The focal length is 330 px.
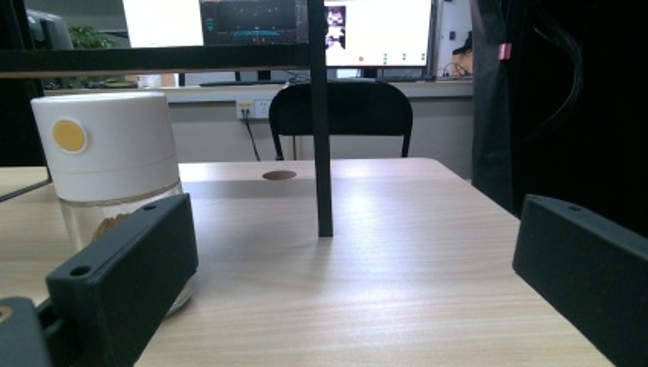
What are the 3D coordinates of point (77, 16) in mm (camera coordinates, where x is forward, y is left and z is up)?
(3800, 2832, 1924)

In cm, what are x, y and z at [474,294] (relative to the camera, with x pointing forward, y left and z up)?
(21.9, -10.0, -7.4)

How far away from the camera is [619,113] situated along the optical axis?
1.052 meters

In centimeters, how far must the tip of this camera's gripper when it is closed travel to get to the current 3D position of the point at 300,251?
17.4

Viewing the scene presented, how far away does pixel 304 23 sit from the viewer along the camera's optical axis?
5.642ft

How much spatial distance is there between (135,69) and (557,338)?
33.5 cm

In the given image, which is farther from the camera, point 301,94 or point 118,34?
point 118,34

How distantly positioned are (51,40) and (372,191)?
211.7cm

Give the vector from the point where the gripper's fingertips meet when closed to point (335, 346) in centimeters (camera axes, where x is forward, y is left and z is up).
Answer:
(6.5, 0.2, -8.1)

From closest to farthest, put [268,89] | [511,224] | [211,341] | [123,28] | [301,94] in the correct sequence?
[211,341]
[511,224]
[301,94]
[268,89]
[123,28]

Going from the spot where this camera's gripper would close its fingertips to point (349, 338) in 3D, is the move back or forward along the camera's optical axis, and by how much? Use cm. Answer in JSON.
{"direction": "forward", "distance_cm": 7.1}

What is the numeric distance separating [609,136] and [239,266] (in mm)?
1314

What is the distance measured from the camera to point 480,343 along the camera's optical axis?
178 millimetres

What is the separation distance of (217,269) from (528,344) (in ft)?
0.671

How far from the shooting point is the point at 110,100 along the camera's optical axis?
0.176 m

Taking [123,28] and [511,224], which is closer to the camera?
[511,224]

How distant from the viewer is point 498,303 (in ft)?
0.690

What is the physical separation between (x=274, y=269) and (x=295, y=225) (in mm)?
78

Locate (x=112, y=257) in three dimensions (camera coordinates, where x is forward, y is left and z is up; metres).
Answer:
(0.063, 0.040, -0.014)

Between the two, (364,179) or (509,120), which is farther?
(509,120)

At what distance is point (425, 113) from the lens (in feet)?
4.815

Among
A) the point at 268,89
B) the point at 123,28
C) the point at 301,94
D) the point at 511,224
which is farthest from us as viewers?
the point at 123,28

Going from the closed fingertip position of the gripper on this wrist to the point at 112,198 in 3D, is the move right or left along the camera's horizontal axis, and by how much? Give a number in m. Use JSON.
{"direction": "left", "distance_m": 0.127}

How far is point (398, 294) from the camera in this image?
22.0 centimetres

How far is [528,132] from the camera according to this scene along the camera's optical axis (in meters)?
1.190

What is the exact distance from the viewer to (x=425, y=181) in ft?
1.483

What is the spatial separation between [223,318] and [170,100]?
1.514 metres
